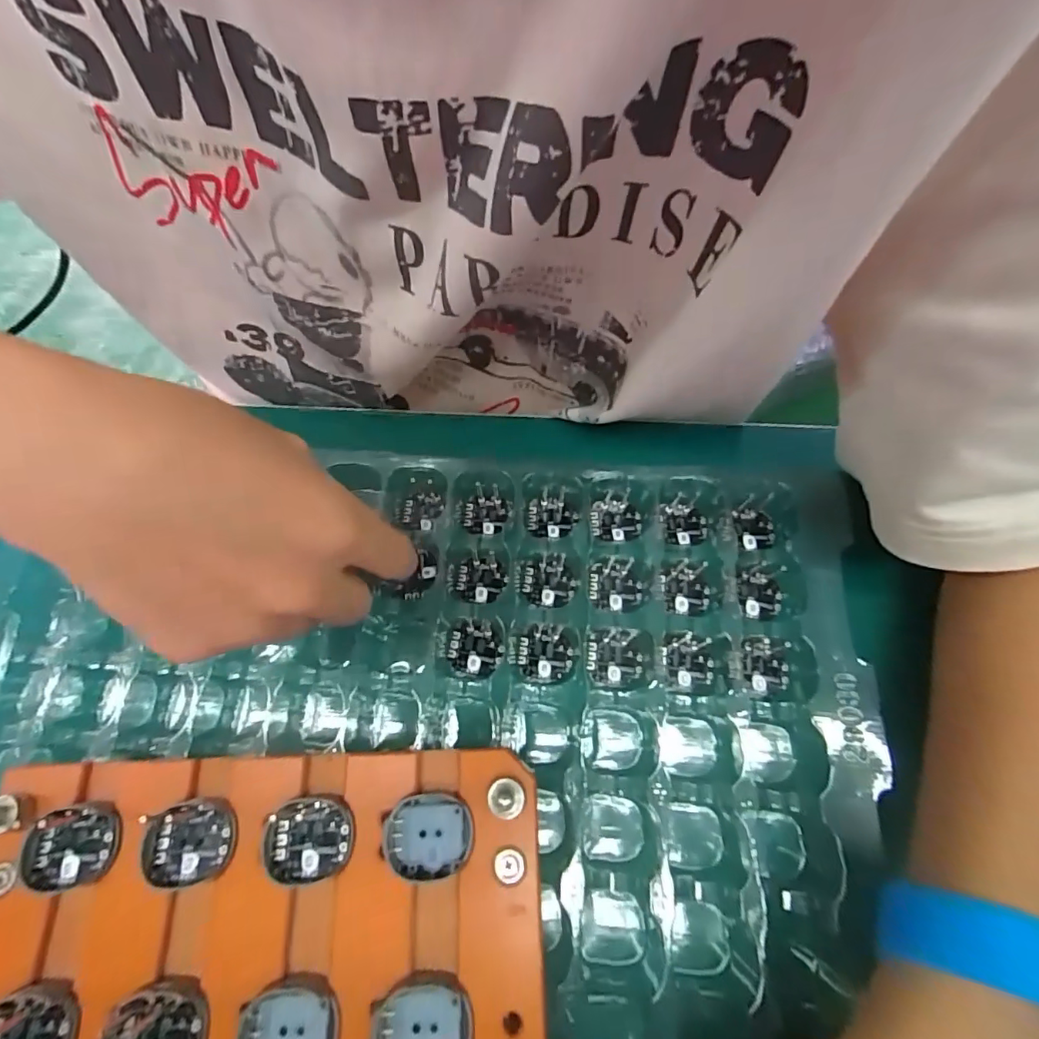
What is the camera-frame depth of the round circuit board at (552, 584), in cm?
24.6
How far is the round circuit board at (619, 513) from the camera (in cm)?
25.8
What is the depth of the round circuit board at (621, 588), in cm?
24.3
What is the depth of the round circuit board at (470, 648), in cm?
23.6
